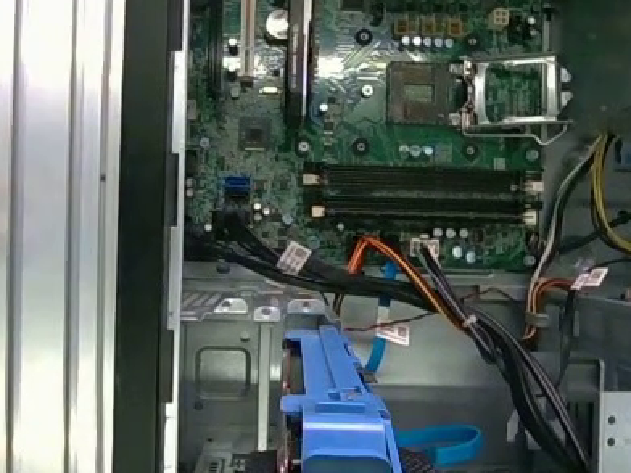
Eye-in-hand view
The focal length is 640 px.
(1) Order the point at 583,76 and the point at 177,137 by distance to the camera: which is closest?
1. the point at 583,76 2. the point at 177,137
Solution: 2
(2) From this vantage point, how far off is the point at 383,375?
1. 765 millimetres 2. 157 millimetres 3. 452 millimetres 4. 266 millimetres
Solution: 3
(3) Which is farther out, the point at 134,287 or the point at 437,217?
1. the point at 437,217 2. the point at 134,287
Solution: 1
